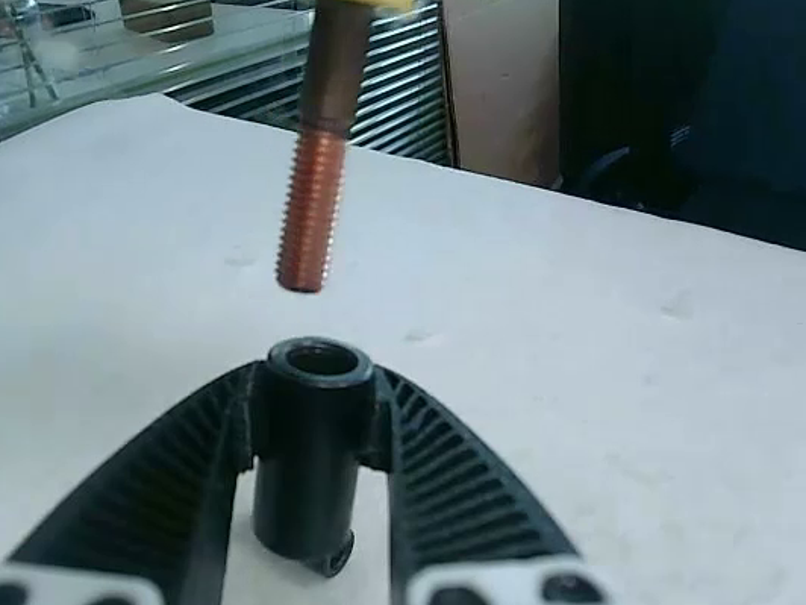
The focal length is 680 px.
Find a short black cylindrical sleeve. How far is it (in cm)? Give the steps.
Location: (309, 493)
Edge pixels: (286, 557), (325, 338)
Span in pixels = sqrt((325 - 286)^2 + (557 - 338)^2) = 222 px
Real span ≈ 4.5 cm
Depth = focal length * real span / span in pixels = 680 * 4.5 / 222 = 13.8 cm
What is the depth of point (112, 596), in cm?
7.5
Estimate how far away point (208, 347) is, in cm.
35.5
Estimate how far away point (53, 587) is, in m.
0.076
